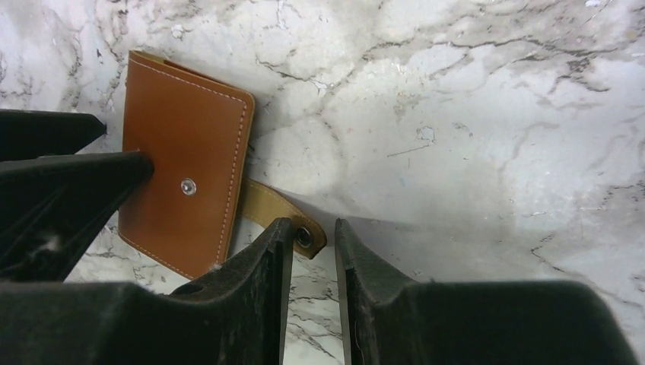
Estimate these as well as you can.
Measure the point at (589, 309) to the point at (404, 151), straight line.
(a) 15.2 centimeters
(b) 10.5 centimeters
b
Compute the depth of the point at (589, 309) in camera coordinates. (Unit: cm)
3.2 centimeters
Find the distance between the point at (404, 151) and the camera.
(a) 128.9 centimeters
(b) 60.5 centimeters
(c) 28.4 centimeters
(d) 13.3 centimeters
d
Give me the range from the camera to the point at (114, 234).
(a) 22.1 centimeters
(b) 13.3 centimeters
a
Distance from the point at (328, 72) to the point at (114, 234)?
(a) 34.6 centimeters
(b) 18.5 centimeters
b
How far from the camera would you say the point at (313, 106) is?
(a) 9.5 centimeters
(b) 14.4 centimeters
b
the depth at the point at (314, 45)?
(a) 23.2 centimeters
(b) 13.7 centimeters
(c) 8.1 centimeters
b
If I'm looking through this camera, how far away is the point at (328, 72)?
(a) 9.4 centimeters
(b) 13.8 centimeters
b
